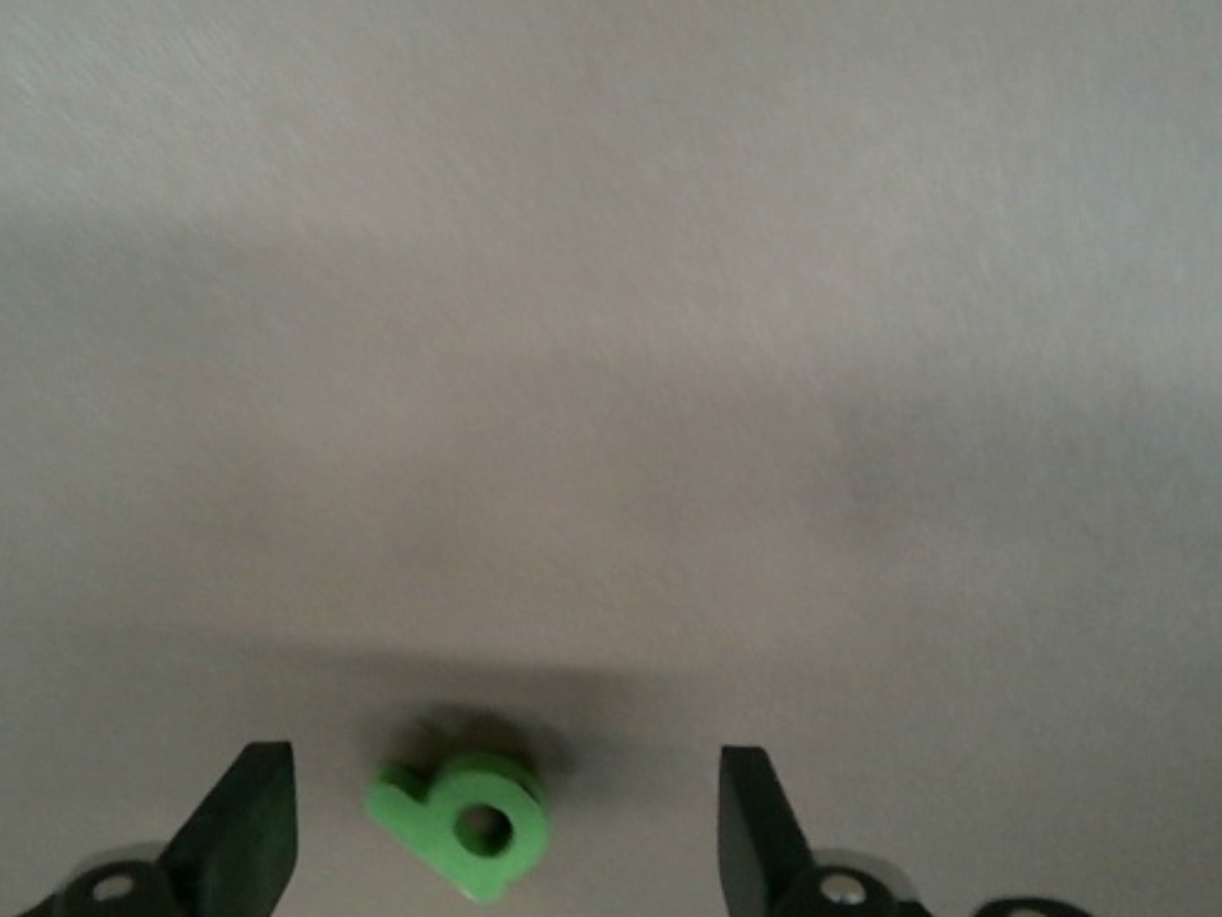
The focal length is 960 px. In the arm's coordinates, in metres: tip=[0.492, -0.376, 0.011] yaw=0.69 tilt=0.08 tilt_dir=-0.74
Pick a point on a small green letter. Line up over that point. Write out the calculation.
Small green letter: pixel (464, 812)
Spot straight below the gripper: (507, 788)
Gap right in the image ~ -0.009 m
Gap up in the image ~ -0.006 m
Image right, in the arm's axes = (cos(yaw), sin(yaw)) = (cos(0.69), sin(0.69)) = (0.771, 0.637)
Image up, in the arm's axes = (-sin(yaw), cos(yaw)) = (-0.637, 0.771)
Move = gap right * image right + gap up * image up = -0.009 * (0.771, 0.637) + (-0.006) * (-0.637, 0.771) = (-0.003, -0.010) m
Goal = tip + move = (0.492, -0.376) + (-0.003, -0.010) = (0.489, -0.386) m
Distance to move = sqrt((-0.003)**2 + (-0.010)**2) = 0.010 m
Already lined up (within 0.02 m)? 0.010 < 0.02, so yes
